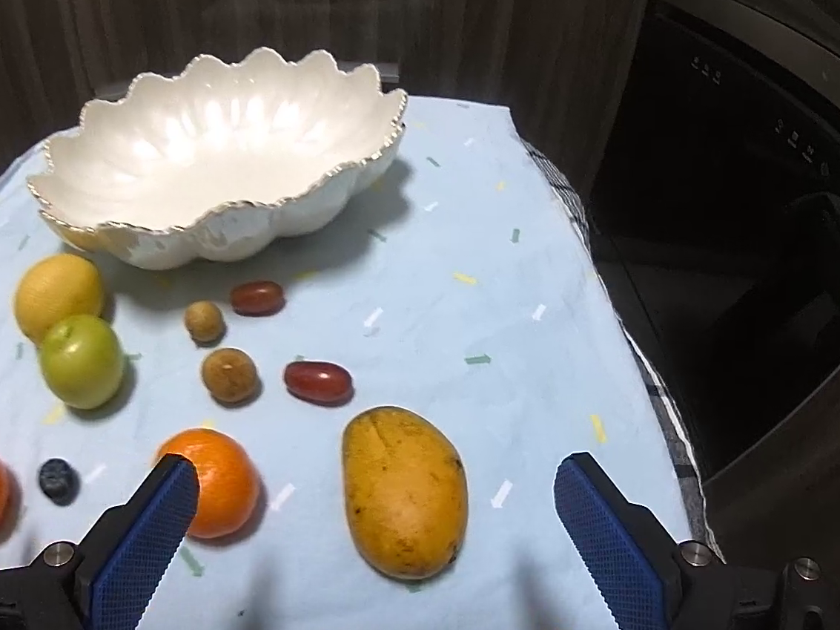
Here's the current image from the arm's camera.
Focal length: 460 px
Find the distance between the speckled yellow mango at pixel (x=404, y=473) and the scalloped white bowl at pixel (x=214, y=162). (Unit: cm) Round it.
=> ~31 cm
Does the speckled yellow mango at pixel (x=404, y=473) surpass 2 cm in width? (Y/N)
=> Y
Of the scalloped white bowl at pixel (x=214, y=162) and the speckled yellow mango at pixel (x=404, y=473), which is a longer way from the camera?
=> The scalloped white bowl
